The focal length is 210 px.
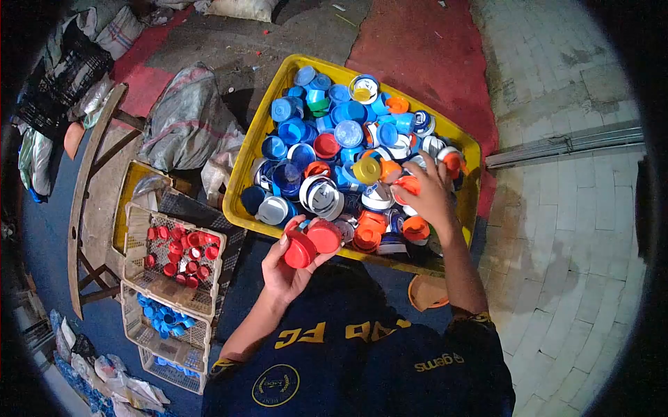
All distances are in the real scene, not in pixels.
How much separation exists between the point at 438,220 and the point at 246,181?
0.403m

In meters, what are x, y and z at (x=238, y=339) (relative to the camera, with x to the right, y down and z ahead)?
(-0.176, 0.257, 0.339)

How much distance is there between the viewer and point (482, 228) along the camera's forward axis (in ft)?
5.551

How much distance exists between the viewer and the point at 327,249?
13.21 inches

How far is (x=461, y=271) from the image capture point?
0.346 m

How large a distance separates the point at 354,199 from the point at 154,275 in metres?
0.991

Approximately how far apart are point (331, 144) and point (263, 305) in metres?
0.367

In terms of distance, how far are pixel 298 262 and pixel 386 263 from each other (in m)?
0.219

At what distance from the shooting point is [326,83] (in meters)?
0.463

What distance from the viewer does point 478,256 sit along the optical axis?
1.636m

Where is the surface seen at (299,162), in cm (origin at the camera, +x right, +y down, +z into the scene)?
(-5.9, -10.2, 45.7)

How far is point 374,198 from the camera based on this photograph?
427mm

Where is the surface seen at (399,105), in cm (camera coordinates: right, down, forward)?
(17.9, -26.0, 46.3)

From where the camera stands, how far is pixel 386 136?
482mm

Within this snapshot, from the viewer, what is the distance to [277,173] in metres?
0.456

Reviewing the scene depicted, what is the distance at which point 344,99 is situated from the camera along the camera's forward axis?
0.500 metres
